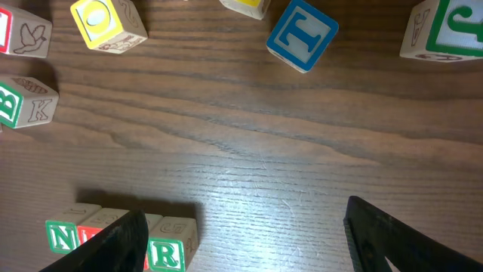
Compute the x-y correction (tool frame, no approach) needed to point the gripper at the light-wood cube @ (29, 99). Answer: 159 millimetres to the left; 19 millimetres up
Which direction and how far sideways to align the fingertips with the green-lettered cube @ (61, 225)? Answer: 144 millimetres to the left
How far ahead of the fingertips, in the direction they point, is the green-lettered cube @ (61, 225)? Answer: about 75 millimetres
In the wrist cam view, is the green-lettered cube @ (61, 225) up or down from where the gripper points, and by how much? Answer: 77 millimetres down
